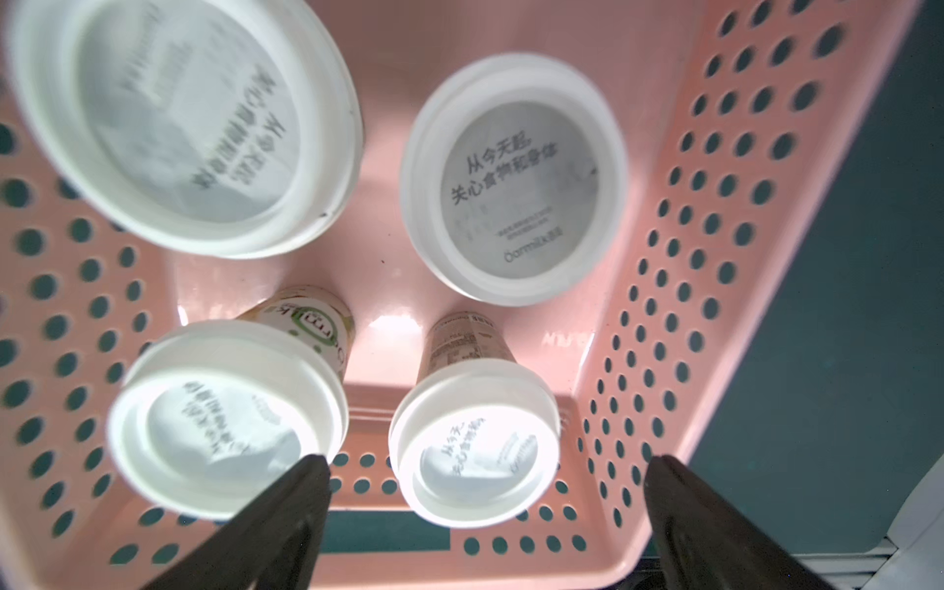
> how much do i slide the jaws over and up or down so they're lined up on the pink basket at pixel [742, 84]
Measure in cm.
I'd say 10.9cm to the right and 9.7cm up.
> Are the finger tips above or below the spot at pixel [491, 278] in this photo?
In the photo, the finger tips are below the spot at pixel [491, 278].
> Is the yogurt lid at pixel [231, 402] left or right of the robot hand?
It's left for the yogurt lid at pixel [231, 402].
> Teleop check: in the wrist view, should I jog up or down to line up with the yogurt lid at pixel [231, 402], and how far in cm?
0.2cm up in the tool frame.
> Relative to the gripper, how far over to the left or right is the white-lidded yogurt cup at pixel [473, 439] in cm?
That's 0.4cm to the left.
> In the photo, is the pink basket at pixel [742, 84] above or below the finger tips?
In the photo, the pink basket at pixel [742, 84] is above the finger tips.
